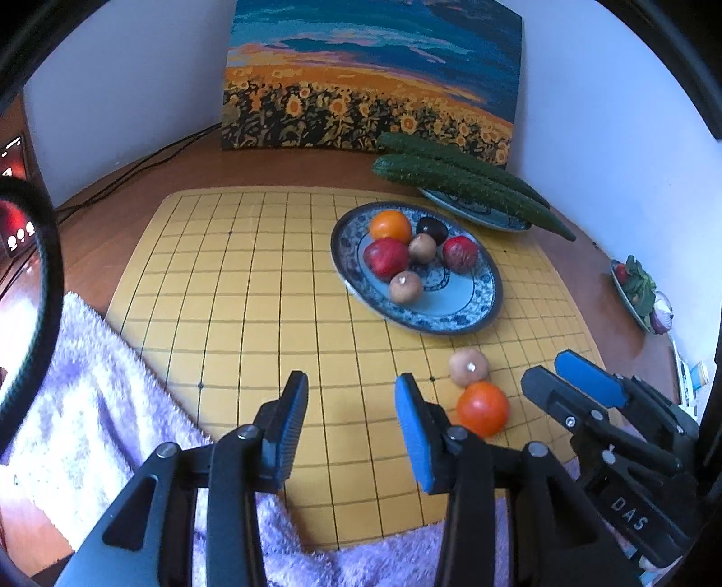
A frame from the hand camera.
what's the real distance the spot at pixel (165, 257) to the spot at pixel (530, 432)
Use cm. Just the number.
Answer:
31.5
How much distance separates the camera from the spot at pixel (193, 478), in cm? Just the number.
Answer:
6.2
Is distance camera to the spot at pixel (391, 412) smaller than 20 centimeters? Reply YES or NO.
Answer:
YES.
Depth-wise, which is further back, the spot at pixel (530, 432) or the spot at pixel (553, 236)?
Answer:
spot at pixel (553, 236)
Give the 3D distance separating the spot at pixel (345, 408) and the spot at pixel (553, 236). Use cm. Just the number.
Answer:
42.3
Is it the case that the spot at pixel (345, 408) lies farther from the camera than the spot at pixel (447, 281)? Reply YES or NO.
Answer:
NO.
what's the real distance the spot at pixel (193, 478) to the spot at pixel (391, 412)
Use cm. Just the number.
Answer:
11.6
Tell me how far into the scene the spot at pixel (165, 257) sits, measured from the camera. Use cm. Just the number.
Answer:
19.2
